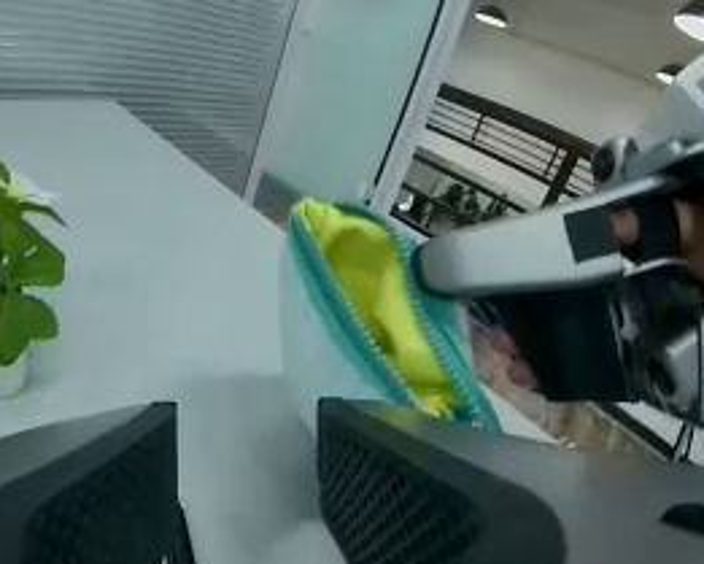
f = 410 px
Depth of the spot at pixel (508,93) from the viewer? about 432.0 cm
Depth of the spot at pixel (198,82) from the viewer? about 90.5 cm
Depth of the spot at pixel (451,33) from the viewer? about 172.3 cm
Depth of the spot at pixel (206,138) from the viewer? about 103.4 cm
